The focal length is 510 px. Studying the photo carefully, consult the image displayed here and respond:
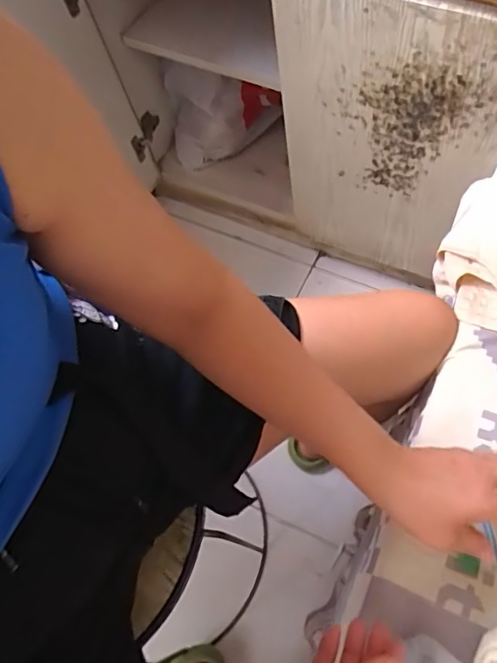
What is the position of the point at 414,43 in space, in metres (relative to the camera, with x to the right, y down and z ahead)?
(0.208, -0.363, 0.581)

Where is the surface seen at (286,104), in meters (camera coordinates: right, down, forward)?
(0.063, -0.369, 0.789)

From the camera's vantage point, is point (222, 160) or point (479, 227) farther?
point (222, 160)

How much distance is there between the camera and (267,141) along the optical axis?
112.2 centimetres

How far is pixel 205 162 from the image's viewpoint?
114.3cm

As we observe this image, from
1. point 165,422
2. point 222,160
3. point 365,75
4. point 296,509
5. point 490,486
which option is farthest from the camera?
point 222,160

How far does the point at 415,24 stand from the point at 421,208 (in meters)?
0.329

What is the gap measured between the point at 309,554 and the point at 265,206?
0.681 m

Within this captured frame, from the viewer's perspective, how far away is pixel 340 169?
2.775ft

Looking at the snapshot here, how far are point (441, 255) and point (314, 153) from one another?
0.337m

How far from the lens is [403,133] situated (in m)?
0.708

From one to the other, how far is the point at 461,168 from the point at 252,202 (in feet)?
1.687

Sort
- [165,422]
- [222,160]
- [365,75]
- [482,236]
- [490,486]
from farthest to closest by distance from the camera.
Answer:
1. [222,160]
2. [365,75]
3. [482,236]
4. [165,422]
5. [490,486]

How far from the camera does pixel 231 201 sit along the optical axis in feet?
3.762

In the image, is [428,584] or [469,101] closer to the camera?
[428,584]

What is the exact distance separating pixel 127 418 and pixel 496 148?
58.5cm

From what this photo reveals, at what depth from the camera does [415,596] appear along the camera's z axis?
1.578 ft

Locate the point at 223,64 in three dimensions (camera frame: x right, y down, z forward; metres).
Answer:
(-0.042, -0.462, 0.847)

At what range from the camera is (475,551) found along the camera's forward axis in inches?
16.43

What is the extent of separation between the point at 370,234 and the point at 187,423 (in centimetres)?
61.8

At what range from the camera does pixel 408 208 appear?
33.34 inches

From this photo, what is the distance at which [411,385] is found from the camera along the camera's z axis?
576 millimetres

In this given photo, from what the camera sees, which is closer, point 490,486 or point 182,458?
point 490,486
